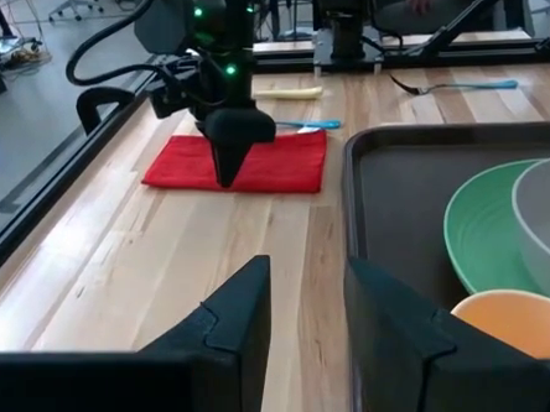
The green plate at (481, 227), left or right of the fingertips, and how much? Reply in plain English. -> The lateral move that lines the hand up with the green plate is 18.1 cm right.
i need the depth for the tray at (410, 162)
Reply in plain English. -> The distance from the camera to the tray at (410, 162) comes out to 49.8 cm.
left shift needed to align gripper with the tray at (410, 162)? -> no
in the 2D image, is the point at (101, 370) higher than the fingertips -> No.
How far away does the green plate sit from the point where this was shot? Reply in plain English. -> The camera sees the green plate at a depth of 37.6 cm.
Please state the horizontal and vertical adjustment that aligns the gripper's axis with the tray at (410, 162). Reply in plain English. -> To center the tray at (410, 162) on the tool axis, the gripper moves 15.5 cm right and 6.2 cm down.
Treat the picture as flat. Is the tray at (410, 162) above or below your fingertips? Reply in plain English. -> The tray at (410, 162) appears above the fingertips in the picture.
